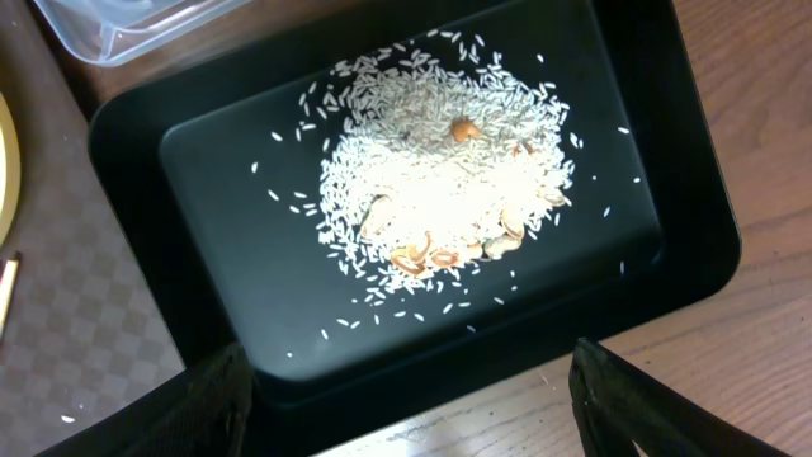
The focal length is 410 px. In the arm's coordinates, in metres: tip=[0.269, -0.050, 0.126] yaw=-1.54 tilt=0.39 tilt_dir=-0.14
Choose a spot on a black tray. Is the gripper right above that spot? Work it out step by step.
Black tray: at (182, 131)
Spot straight below the gripper: (385, 279)
Offset right in the picture ≈ -0.108 m
Offset up in the picture ≈ 0.079 m
Picture right, in the arm's axes = (cos(yaw), sin(yaw)) = (cos(-1.54), sin(-1.54)) = (0.031, -1.000)
Picture up, in the arm's axes = (-sin(yaw), cos(yaw)) = (1.000, 0.031)
Move = offset right · picture right + offset up · picture up = -0.108 · (0.031, -1.000) + 0.079 · (1.000, 0.031) = (0.076, 0.110) m
New position = tip + move = (0.269, -0.050) + (0.076, 0.110) = (0.345, 0.060) m
Length of the move = √(0.076² + 0.110²) = 0.134 m
Lined up (within 0.02 m)? 0.134 ≥ 0.02, so no
